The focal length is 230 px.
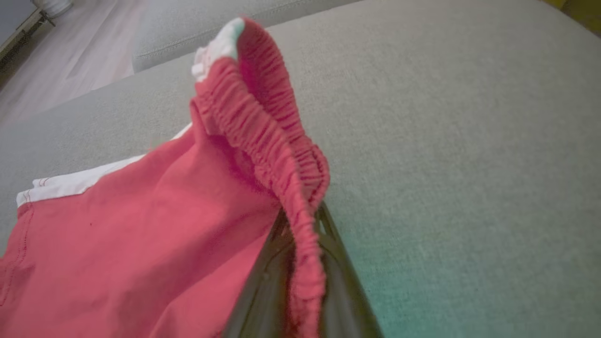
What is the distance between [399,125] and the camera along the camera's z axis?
0.573ft

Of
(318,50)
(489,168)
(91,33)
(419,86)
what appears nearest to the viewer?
(489,168)

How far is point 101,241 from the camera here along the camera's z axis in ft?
0.545

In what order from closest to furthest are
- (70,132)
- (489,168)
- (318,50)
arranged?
(489,168) → (318,50) → (70,132)

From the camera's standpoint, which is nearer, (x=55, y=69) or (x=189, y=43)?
(x=189, y=43)

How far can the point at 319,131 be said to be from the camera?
0.606 ft

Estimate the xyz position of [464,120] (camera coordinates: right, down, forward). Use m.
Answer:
(0.120, -0.050, 0.167)

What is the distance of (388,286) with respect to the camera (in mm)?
130

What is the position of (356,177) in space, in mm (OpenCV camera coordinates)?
(39, -7, 161)

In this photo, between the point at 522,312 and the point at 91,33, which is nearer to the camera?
the point at 522,312

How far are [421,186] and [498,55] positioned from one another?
0.507 ft

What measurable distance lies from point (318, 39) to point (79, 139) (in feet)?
0.954

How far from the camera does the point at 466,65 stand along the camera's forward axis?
193 mm

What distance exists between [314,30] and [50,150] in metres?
0.341

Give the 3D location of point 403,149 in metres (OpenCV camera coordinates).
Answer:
(0.073, -0.027, 0.165)

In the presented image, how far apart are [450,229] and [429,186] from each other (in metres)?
0.030

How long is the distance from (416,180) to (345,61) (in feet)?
0.458

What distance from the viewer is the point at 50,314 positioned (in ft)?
0.493

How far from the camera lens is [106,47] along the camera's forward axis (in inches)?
54.61

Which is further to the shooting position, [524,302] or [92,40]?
[92,40]

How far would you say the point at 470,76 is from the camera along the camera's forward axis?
0.186 metres

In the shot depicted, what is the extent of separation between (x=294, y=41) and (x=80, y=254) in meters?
0.284

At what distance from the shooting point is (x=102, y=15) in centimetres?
174.5
